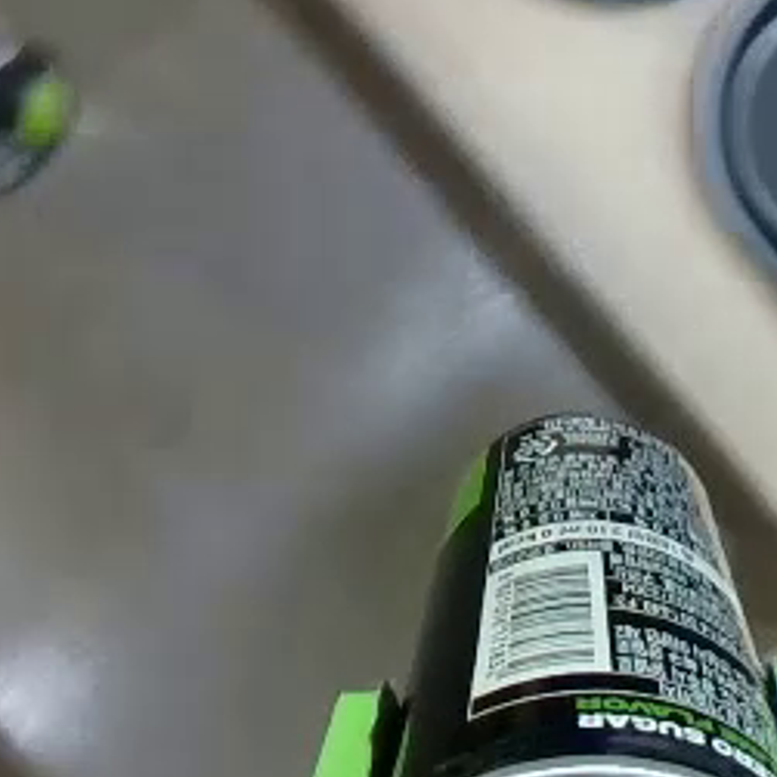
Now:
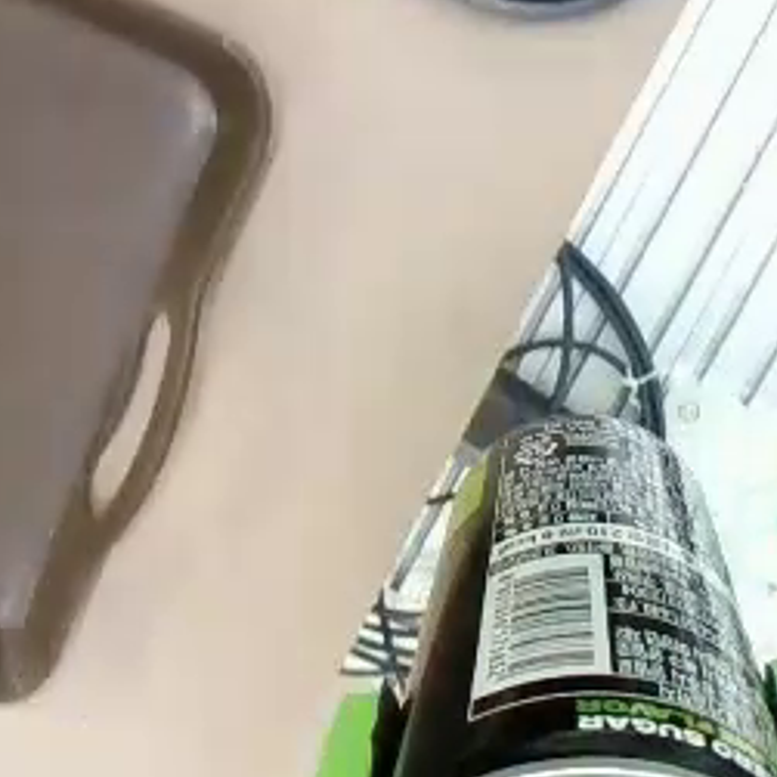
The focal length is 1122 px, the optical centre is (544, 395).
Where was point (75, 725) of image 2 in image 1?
out of view
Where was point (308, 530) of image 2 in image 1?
out of view
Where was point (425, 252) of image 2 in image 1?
out of view
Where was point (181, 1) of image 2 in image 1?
[745, 453]
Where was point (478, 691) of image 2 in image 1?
on the gripper
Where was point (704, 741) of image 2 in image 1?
on the gripper
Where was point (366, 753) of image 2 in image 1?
on the gripper
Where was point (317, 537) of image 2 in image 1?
out of view
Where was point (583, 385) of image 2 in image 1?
out of view
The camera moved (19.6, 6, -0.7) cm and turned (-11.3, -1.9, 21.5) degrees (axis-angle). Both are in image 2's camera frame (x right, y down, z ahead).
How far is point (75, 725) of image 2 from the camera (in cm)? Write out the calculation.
Same point in image 1: out of view, so can't triangulate
Depth by eye ≈ 44.8 cm
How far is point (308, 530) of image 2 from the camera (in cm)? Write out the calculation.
Same point in image 1: out of view, so can't triangulate
Depth by eye ≈ 43.1 cm
